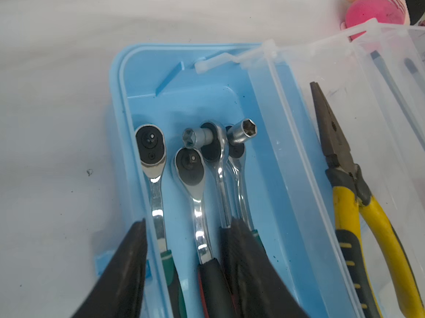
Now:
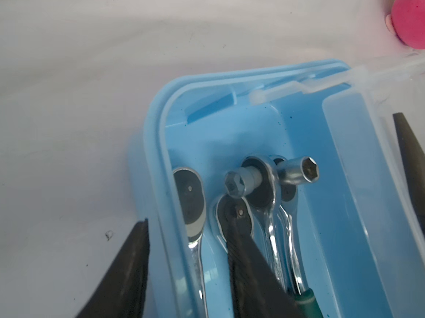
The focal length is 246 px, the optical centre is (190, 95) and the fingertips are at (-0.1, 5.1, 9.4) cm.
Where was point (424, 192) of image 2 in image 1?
[327, 137]
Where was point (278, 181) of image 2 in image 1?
[226, 140]
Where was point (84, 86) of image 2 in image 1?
[72, 64]
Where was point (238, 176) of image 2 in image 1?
[192, 132]
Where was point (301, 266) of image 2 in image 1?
[248, 211]
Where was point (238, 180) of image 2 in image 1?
[192, 135]
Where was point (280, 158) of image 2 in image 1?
[231, 125]
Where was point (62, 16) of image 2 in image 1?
[57, 13]
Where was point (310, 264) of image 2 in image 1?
[259, 213]
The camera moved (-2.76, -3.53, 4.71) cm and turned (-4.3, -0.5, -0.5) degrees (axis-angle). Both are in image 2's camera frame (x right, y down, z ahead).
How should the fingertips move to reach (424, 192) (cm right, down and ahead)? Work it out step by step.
Same point in image 1: (327, 137)
Lens distortion: small
With the camera's turn undone = (327, 137) rotated by (4.3, 0.5, 0.5) degrees = (328, 120)
Parallax in x = 328 - 424 = -96 px
Pixels from centre = 328 - 190 = 138 px
Depth = (focal length * move right - pixels from centre * move ahead) / parallax = (246 * (-2.76) - 138 * 4.71) / (-96) = (-678.96 - 649.98) / (-96) = -1328.94 / (-96) = 13.8 cm
Right of the camera: about 13.2 cm
Down from the camera: about 5.1 cm
From the fingertips = (right, down, depth) - fingertips = (13.2, 5.1, 13.8) - (-0.1, 5.1, 9.4) = (13.3, 0.0, 4.4) cm
Between the fingers? no
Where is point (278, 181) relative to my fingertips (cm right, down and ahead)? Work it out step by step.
Same point in image 1: (226, 140)
Lens distortion: small
With the camera's turn undone = (226, 140) rotated by (4.3, 0.5, 0.5) degrees = (227, 122)
Parallax in y = 122 - 181 = -59 px
Pixels from centre = 122 - 95 = 27 px
Depth = (focal length * move down - pixels from centre * move ahead) / parallax = (246 * (-3.53) - 27 * 4.71) / (-59) = (-868.38 - 127.17) / (-59) = -995.55 / (-59) = 16.9 cm
Right of the camera: about 6.1 cm
Down from the camera: about 5.5 cm
From the fingertips = (right, down, depth) - fingertips = (6.1, 5.5, 16.9) - (-0.1, 5.1, 9.4) = (6.2, 0.4, 7.5) cm
Between the fingers? no
